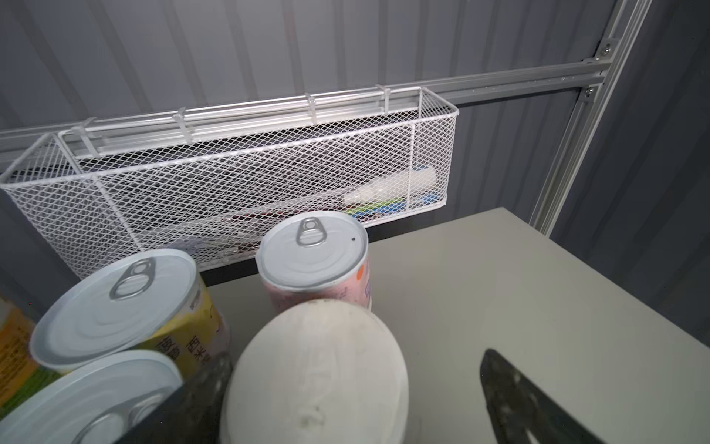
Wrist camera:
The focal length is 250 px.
How far forward until the jaws are level with the pink-labelled round can in millimeters? Roughly is fine.
76 millimetres
How close are the fingertips to the white lid at pixel 319,383, distance-wise in millimeters? Roughly is fine.
14 millimetres
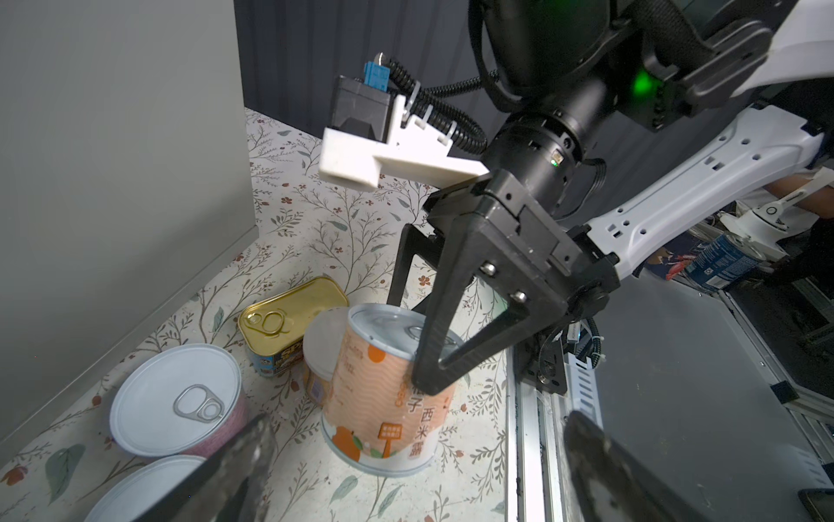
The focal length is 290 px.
How far forward until the jaws are level with the white lid at pixel 192,376 in millimeters? Roughly is fine.
103 millimetres
How close are the fingertips to the tall can at pixel 383,419, distance-wise in millimeters? Roughly is fine.
60 millimetres
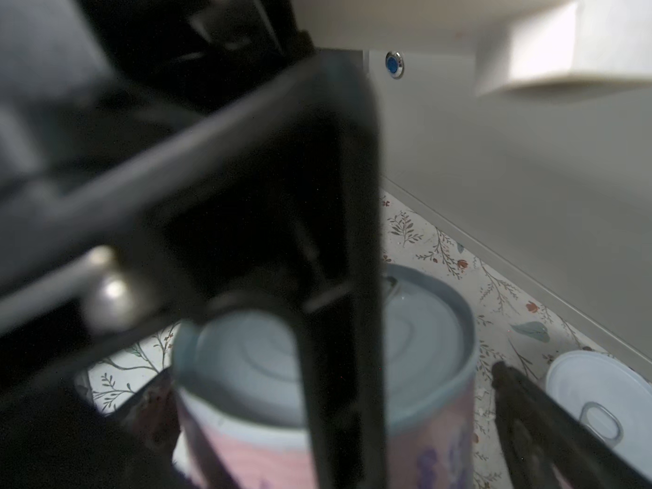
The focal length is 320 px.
How close are the fingertips to the pink-labelled can, distance-wise in millimeters? Roughly is fine.
51 millimetres
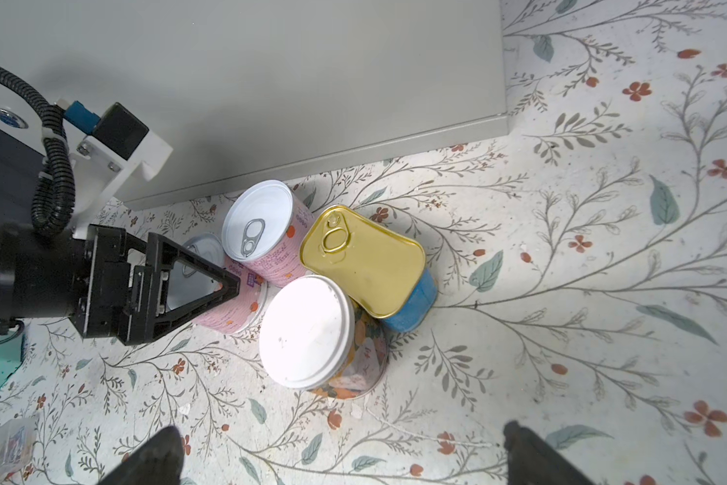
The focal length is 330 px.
How close are the fingertips to the white lid at pixel 306,331, distance-wise in millimeters? Roughly is fine.
107 millimetres
